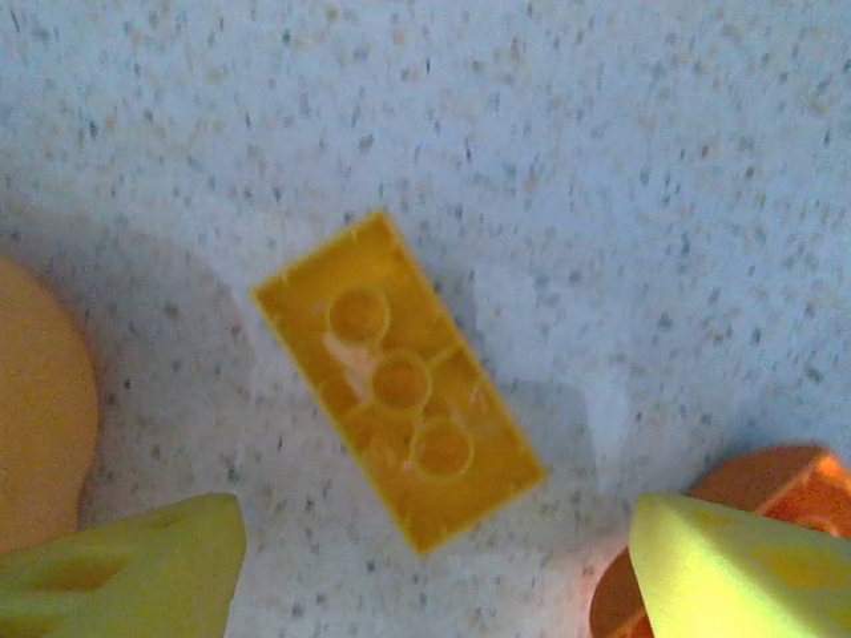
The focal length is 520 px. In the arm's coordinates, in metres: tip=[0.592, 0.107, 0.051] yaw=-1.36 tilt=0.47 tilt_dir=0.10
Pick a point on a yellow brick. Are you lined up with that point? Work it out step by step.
Yellow brick: at (400, 379)
Going straight down, the gripper lands at: (429, 481)
Offset right in the picture ≈ -0.005 m
Offset up in the picture ≈ 0.023 m
Picture right, in the arm's axes = (cos(yaw), sin(yaw)) = (cos(-1.36), sin(-1.36)) = (0.209, -0.978)
Picture up, in the arm's axes = (-sin(yaw), cos(yaw)) = (0.978, 0.209)
Move = offset right * picture right + offset up * picture up = -0.005 * (0.209, -0.978) + 0.023 * (0.978, 0.209) = (0.021, 0.010) m
New position = tip + move = (0.592, 0.107) + (0.021, 0.010) = (0.613, 0.117) m
Distance to move = sqrt(0.021^2 + 0.010^2) = 0.023 m
Lined up (within 0.02 m)? 0.023 >= 0.02, so no
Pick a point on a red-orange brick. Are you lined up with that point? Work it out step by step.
Red-orange brick: at (805, 483)
Going straight down, the gripper lands at: (429, 481)
Offset right in the picture ≈ 0.079 m
Offset up in the picture ≈ 0.001 m
Picture right, in the arm's axes = (cos(yaw), sin(yaw)) = (cos(-1.36), sin(-1.36)) = (0.209, -0.978)
Picture up, in the arm's axes = (-sin(yaw), cos(yaw)) = (0.978, 0.209)
Move = offset right * picture right + offset up * picture up = 0.079 * (0.209, -0.978) + 0.001 * (0.978, 0.209) = (0.017, -0.077) m
New position = tip + move = (0.592, 0.107) + (0.017, -0.077) = (0.609, 0.030) m
Distance to move = sqrt(0.017^2 + (-0.077)^2) = 0.079 m
Lined up (within 0.02 m)? 0.079 >= 0.02, so no
